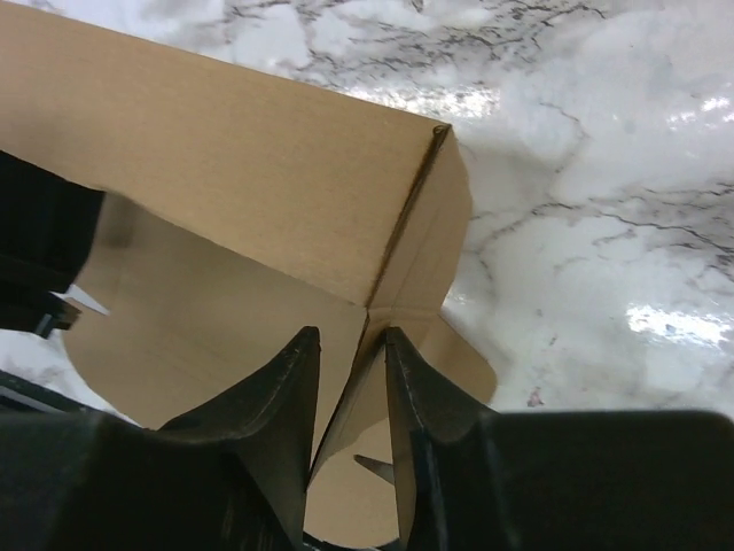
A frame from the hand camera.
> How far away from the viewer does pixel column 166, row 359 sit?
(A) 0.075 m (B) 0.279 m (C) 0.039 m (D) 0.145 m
B
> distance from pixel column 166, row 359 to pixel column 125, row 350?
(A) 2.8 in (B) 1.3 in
B
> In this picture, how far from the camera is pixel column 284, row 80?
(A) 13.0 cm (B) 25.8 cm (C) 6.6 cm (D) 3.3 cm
A
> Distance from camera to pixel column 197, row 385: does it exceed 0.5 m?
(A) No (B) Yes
A
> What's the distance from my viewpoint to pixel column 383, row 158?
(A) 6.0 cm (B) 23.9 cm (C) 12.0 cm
C
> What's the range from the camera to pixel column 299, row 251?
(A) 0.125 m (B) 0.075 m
A
